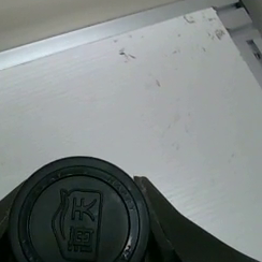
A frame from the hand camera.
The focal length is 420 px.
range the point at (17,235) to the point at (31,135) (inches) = 10.6
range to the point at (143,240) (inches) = 3.8
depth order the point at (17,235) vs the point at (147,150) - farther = point at (147,150)
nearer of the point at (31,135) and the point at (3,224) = point at (3,224)
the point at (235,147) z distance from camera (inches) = 15.2
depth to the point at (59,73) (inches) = 15.2
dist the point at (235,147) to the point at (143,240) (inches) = 11.9
